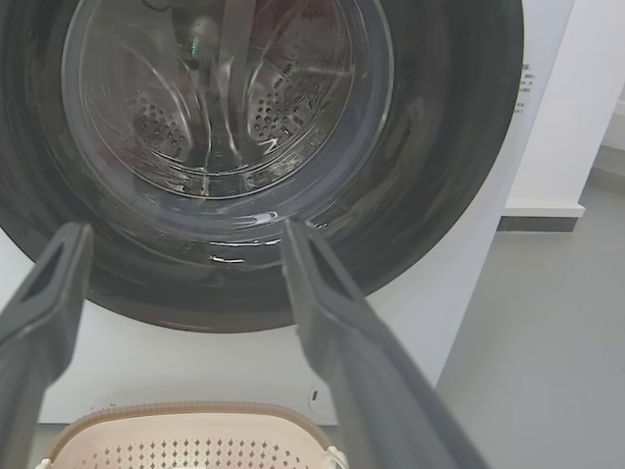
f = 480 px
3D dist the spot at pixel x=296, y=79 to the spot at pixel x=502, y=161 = 8.8 inches
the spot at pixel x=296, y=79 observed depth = 19.0 inches
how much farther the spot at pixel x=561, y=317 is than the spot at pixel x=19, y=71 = 28.1 inches
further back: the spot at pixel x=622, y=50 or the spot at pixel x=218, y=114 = the spot at pixel x=622, y=50
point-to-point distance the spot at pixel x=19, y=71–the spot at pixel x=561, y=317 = 41.7 inches
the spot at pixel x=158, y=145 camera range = 19.5 inches
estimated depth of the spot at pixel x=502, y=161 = 21.1 inches
